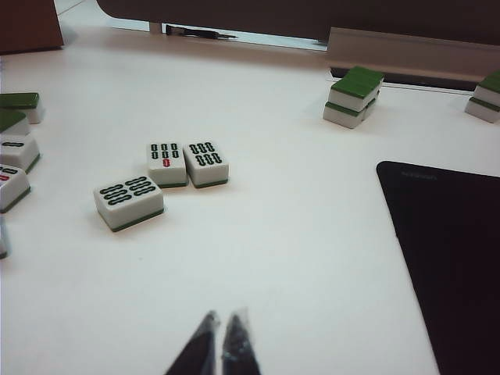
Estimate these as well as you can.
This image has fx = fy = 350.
Does the mahjong tile at pixel (127, 202) sit on the left-hand side of the gripper in this picture? Answer: Yes
Does the TCP fall short of the mahjong tile at pixel (127, 202) after 0.22 m along its heading? Answer: No
